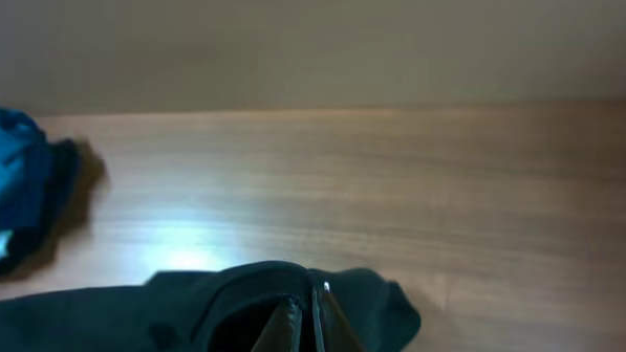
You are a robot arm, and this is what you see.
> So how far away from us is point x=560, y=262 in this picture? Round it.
That's 44 cm.
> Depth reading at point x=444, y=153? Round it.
Around 54 cm.
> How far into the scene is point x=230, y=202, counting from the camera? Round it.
The camera is 59 cm from point x=230, y=202.
